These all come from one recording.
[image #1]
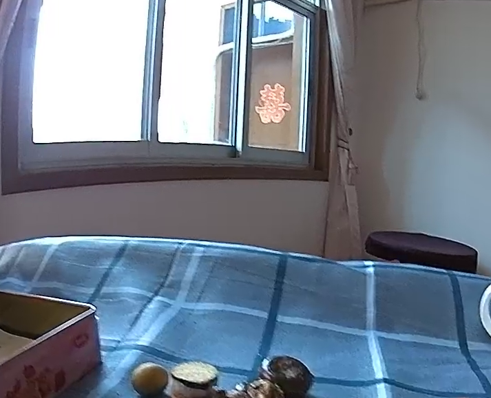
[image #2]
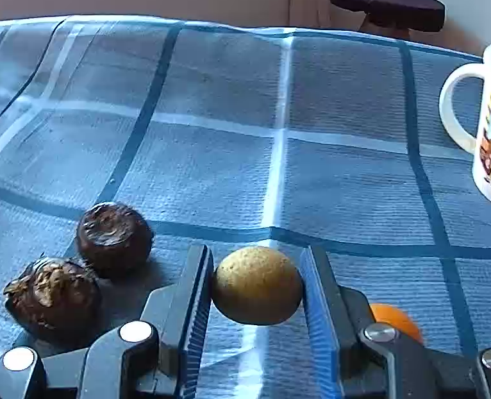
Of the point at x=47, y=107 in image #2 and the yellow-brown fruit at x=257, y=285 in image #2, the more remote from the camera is the point at x=47, y=107 in image #2.
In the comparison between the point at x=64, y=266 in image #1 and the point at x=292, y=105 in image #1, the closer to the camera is the point at x=64, y=266 in image #1.
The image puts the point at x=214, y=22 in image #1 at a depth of 1.92 m.
